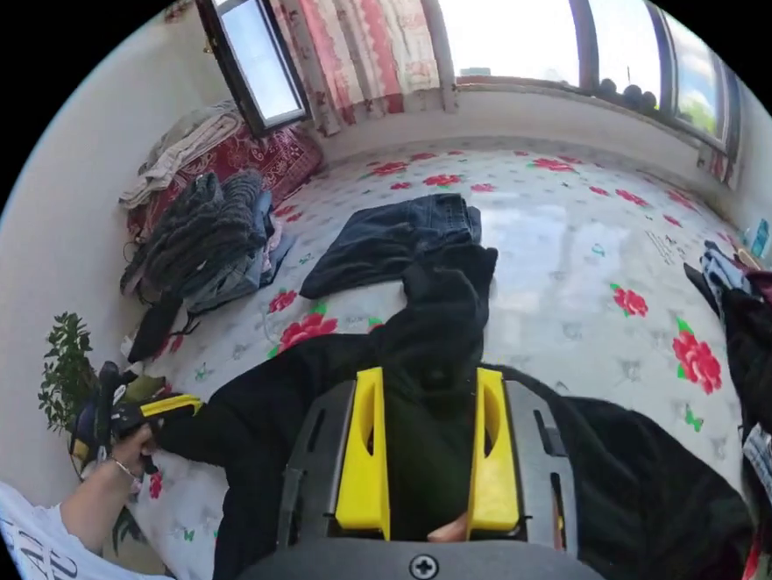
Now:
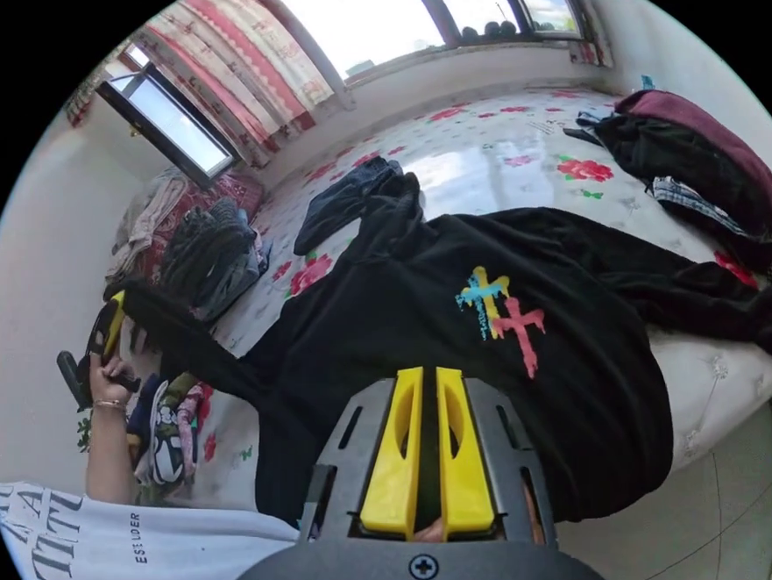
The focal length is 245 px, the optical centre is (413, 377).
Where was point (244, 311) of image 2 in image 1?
[227, 332]
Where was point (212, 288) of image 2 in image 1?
[201, 283]
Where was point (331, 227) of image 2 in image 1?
[359, 277]
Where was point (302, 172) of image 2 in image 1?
[369, 158]
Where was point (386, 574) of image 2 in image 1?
on the gripper
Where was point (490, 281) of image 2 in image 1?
hidden
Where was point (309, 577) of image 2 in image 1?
on the gripper
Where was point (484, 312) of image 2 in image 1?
out of view
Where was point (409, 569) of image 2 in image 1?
on the gripper
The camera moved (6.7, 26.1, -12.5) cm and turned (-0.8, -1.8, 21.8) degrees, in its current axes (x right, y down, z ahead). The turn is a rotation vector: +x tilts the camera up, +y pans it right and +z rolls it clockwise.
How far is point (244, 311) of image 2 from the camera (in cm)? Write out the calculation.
Match in image 1: (227, 332)
Lens distortion: too large to triangulate
Depth by eye ≈ 64.3 cm
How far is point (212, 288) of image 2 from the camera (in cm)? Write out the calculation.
Match in image 1: (201, 283)
Lens distortion: too large to triangulate
Depth by eye ≈ 61.4 cm
